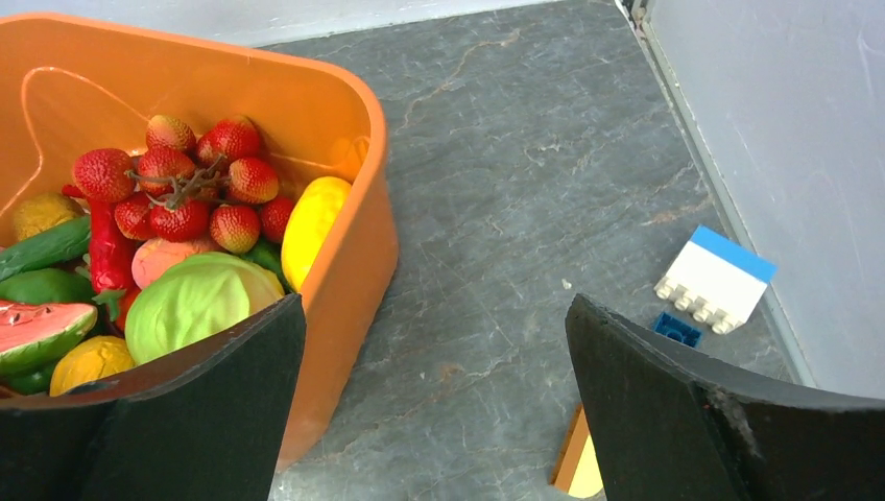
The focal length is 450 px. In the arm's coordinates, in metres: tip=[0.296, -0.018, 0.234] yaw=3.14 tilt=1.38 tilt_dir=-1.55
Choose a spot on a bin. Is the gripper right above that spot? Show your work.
Bin: at (96, 73)
Spot straight below the gripper: (467, 411)
Error right in the picture ~ -0.303 m
Error up in the picture ~ 0.259 m
Picture right, in the arm's axes = (cos(yaw), sin(yaw)) = (cos(3.14), sin(3.14)) = (-1.000, 0.002)
Picture up, in the arm's axes = (-sin(yaw), cos(yaw)) = (-0.002, -1.000)
Move = error right * picture right + error up * picture up = -0.303 * (-1.000, 0.002) + 0.259 * (-0.002, -1.000) = (0.302, -0.260) m
New position = tip + move = (0.296, -0.018) + (0.302, -0.260) = (0.598, -0.278) m
Length of the move = sqrt(0.302**2 + (-0.260)**2) = 0.399 m
Lined up (within 0.02 m)? 0.399 >= 0.02, so no
